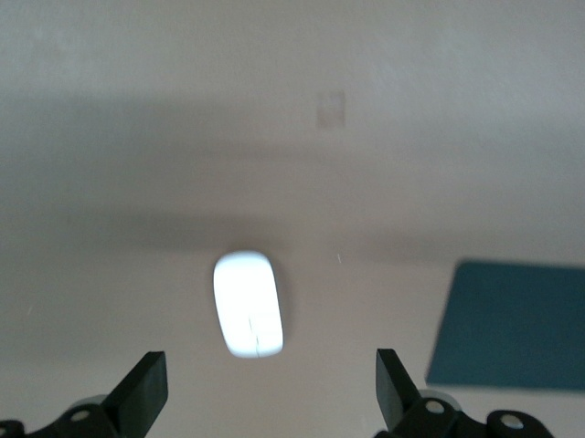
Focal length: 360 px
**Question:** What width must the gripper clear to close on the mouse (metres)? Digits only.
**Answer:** 0.058

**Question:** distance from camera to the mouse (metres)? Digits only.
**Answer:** 0.331

